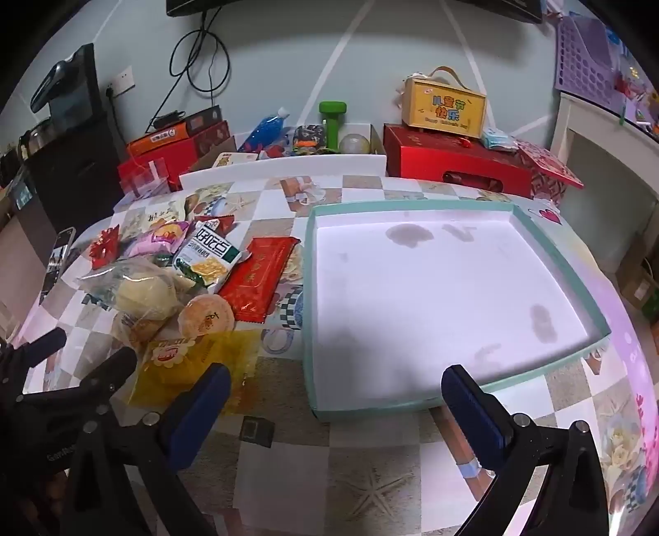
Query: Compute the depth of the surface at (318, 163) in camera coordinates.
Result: 39.8 cm
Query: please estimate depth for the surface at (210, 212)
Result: 34.5 cm
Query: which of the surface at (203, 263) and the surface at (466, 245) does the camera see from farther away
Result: The surface at (466, 245)
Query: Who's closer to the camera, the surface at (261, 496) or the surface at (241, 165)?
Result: The surface at (261, 496)
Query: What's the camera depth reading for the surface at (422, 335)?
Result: 19.6 cm
